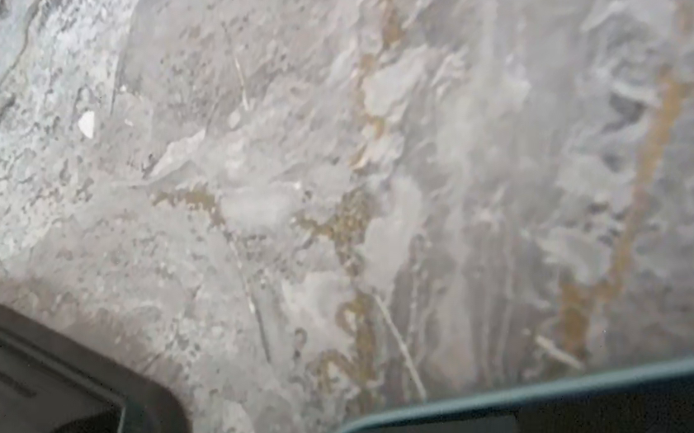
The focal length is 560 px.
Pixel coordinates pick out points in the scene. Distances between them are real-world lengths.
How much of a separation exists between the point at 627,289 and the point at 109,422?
8.1 centimetres

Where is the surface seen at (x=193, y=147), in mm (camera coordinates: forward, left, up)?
(105, 31, 13)

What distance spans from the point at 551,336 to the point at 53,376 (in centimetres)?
8.4

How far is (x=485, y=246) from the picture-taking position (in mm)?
86

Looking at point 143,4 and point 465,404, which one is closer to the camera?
point 465,404

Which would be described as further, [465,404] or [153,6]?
[153,6]

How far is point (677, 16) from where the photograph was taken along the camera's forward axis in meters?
0.082

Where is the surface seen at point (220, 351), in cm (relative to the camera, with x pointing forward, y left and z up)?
(9.8, 2.4, -2.3)

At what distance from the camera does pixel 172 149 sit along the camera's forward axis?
106 mm

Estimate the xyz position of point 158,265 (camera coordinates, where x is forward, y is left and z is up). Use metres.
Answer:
(0.105, 0.038, -0.009)

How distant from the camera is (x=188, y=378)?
0.100 m

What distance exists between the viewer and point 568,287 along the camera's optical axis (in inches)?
3.23

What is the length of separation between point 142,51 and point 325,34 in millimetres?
41

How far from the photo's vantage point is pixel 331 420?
0.296 feet

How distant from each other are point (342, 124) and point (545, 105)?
29 mm

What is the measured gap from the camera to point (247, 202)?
99 mm

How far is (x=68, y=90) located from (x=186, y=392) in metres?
0.071

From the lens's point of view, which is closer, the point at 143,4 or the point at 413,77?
the point at 413,77

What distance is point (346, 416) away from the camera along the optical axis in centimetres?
9.0

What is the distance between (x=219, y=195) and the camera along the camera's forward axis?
10.2 cm

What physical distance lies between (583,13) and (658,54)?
0.033ft
